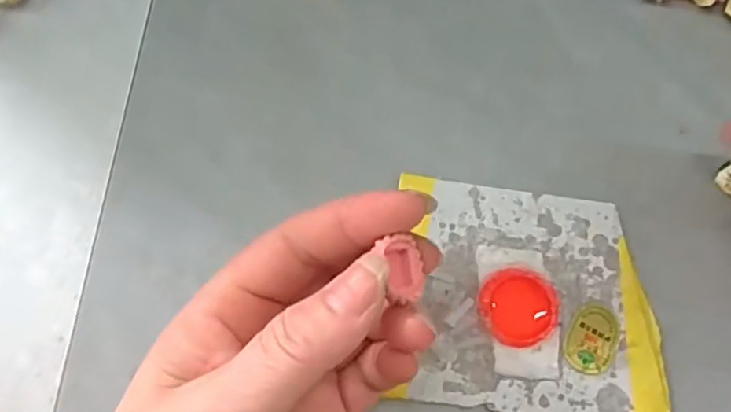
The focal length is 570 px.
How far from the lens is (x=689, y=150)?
0.26 metres

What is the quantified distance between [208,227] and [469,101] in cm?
12.6

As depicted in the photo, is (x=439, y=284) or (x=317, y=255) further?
(x=439, y=284)

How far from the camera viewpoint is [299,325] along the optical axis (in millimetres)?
157

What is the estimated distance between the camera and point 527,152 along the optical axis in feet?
0.83

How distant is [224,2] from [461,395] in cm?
20.1

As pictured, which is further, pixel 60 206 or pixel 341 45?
pixel 341 45

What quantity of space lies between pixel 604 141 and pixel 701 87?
0.06m

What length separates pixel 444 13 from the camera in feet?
0.89

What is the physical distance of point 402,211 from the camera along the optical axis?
0.550 ft

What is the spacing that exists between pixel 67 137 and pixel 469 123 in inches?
6.87

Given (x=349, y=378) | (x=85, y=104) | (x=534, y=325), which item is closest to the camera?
(x=349, y=378)

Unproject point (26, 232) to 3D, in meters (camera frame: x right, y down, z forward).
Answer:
(-0.138, 0.011, 0.230)

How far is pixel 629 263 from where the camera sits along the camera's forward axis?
9.38 inches

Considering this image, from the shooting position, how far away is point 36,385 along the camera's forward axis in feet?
0.70

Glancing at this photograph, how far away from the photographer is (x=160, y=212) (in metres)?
0.23

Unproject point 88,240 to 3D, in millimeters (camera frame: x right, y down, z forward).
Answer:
(-113, 14, 231)

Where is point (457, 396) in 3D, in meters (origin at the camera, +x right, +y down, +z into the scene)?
(0.035, 0.072, 0.218)

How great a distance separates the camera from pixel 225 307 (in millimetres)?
173

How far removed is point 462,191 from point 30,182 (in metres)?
0.18

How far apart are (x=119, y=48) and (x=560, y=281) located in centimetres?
21.6

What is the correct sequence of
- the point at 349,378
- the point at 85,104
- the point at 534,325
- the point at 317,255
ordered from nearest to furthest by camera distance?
1. the point at 317,255
2. the point at 349,378
3. the point at 534,325
4. the point at 85,104

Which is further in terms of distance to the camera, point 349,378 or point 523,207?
point 523,207
